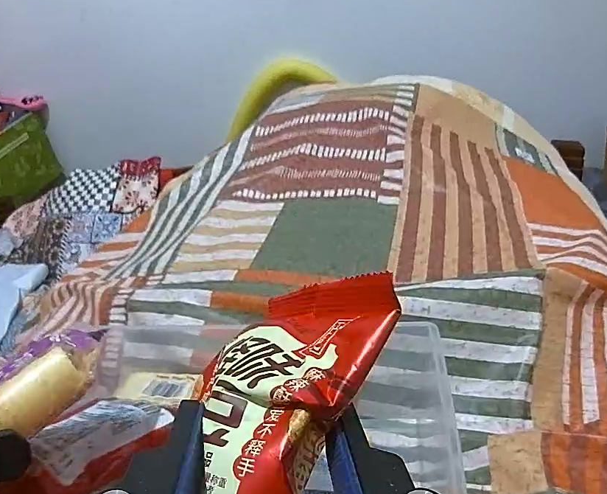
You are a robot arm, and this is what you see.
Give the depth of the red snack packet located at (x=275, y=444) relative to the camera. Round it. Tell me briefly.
The depth is 10cm.
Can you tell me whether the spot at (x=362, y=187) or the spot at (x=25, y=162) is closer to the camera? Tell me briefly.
The spot at (x=362, y=187).
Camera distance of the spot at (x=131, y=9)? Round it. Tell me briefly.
Estimated at 132cm.
